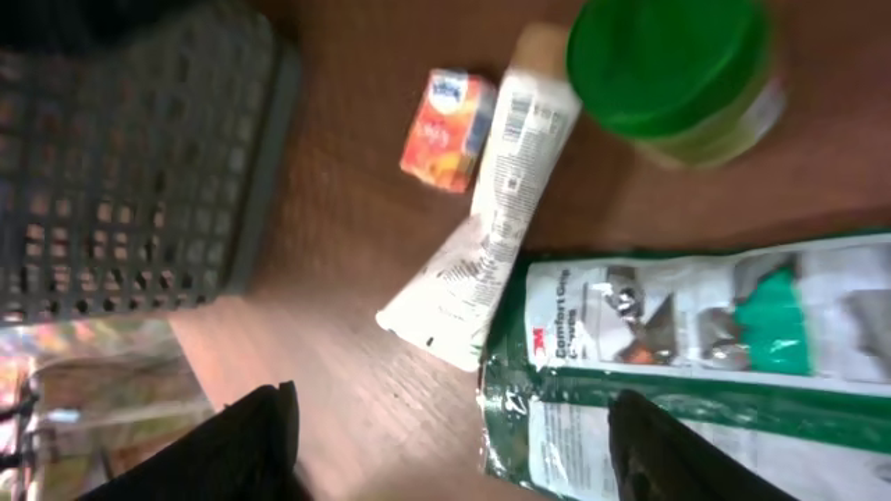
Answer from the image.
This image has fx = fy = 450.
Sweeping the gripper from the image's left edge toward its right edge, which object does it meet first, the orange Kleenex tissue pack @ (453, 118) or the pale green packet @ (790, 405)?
the orange Kleenex tissue pack
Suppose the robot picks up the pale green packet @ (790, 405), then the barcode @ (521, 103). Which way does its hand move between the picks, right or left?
left
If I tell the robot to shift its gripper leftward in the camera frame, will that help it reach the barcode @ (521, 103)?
no
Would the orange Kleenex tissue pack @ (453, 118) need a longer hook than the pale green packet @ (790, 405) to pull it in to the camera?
yes
